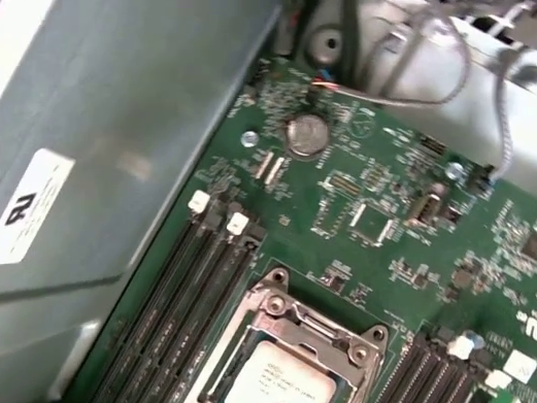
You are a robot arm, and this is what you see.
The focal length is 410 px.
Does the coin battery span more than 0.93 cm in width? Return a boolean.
True
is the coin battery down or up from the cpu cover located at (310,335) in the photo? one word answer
up
